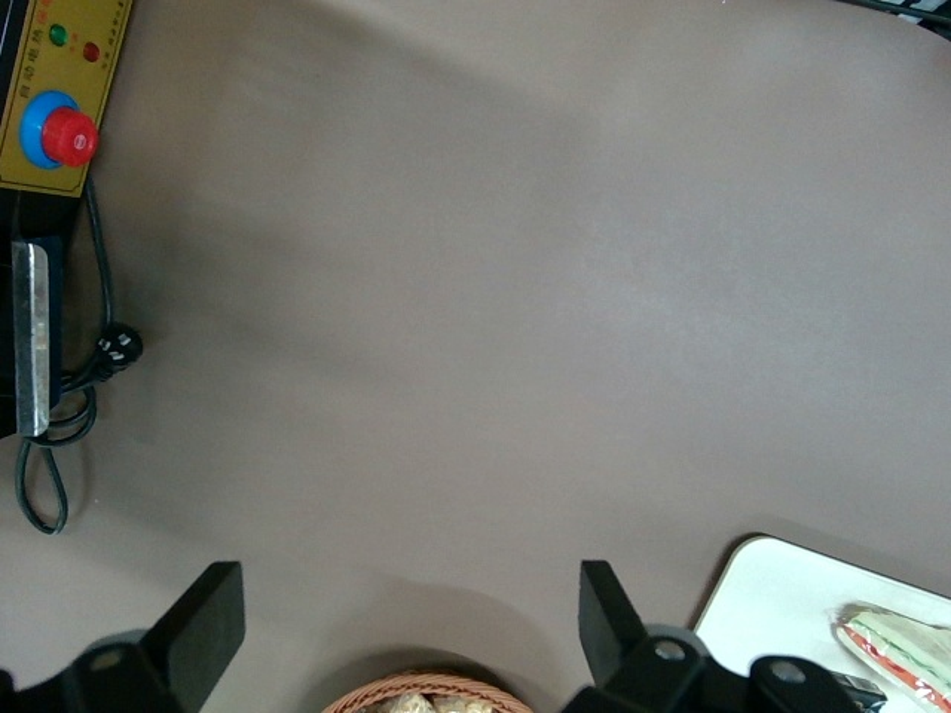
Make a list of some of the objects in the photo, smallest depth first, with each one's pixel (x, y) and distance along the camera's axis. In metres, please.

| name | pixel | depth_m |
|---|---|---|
| yellow control box | [69, 49] | 0.431 |
| black power cable | [119, 345] | 0.504 |
| wrapped sandwich | [914, 655] | 0.511 |
| brown wicker basket | [407, 682] | 0.535 |
| white tray | [771, 596] | 0.549 |

